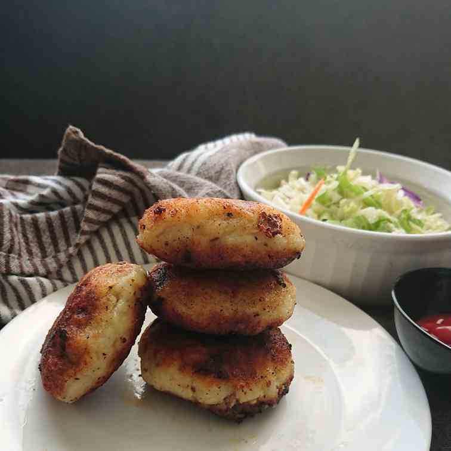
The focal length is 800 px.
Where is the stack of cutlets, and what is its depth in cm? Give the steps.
Pixel: (219, 303)
Edges: (214, 198), (225, 416)
Span in pixels = √((225 − 214)² + (416 − 198)²) = 218 px
Actual span ≈ 9.3 cm
Depth = focal length × actual span / span in pixels = 800 × 9.3 / 218 = 34.1 cm
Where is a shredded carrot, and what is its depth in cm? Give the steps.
Pixel: (311, 197)
Edges: (300, 214), (323, 179)
Span in pixels = √((323 − 300)² + (214 − 179)²) = 42 px
Actual span ≈ 2.6 cm
Depth = focal length × actual span / span in pixels = 800 × 2.6 / 42 = 49.5 cm
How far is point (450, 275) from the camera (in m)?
0.408
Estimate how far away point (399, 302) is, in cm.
39.5
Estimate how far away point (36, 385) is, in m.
0.345
